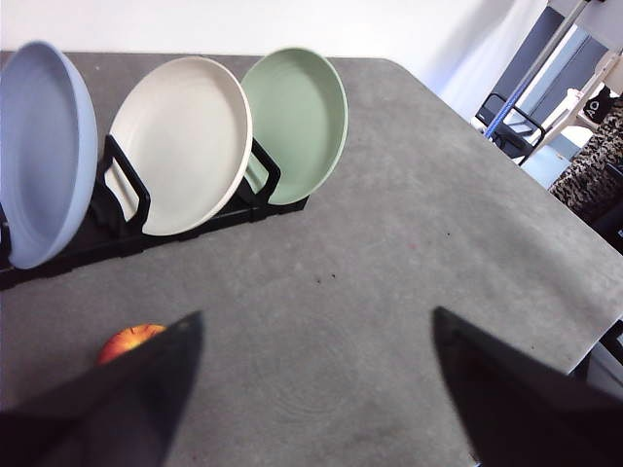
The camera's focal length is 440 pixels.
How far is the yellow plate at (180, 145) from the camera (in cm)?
47.3
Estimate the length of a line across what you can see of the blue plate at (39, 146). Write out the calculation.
Real size ≈ 18.2 cm
Edge pixels: (49, 44), (49, 260)
Size in the image = 260 − 44 = 216 px
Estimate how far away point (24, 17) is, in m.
0.631
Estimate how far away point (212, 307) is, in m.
0.467
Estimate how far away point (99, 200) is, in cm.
49.4
